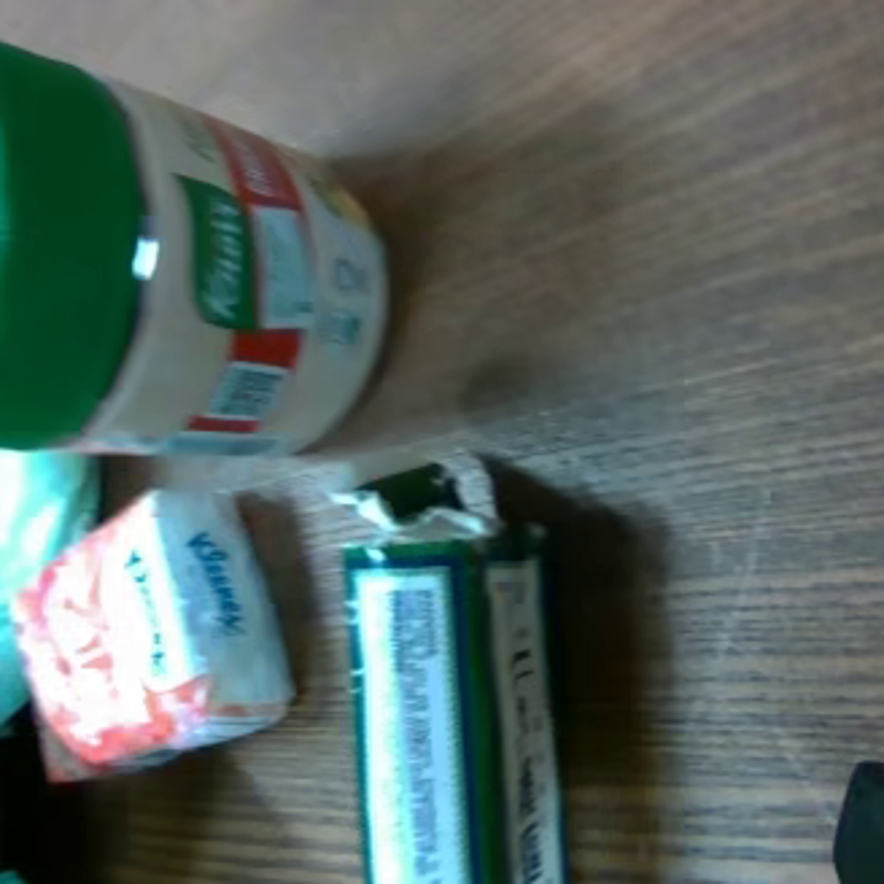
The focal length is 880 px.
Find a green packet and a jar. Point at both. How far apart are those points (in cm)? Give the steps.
Green packet: pixel (446, 588), depth ≈ 13.3 cm
Jar: pixel (111, 284), depth ≈ 13.1 cm
Offset across the image ≈ 6.8 cm
Depth offset = 13.3 − 13.1 = 0.2 cm
Straight-line distance = √(offset across the image² + depth offset²) = √(6.8² + 0.2²) = 6.8 cm
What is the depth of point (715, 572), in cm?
14.1
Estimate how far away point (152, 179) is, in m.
0.135
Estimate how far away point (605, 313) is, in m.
0.154
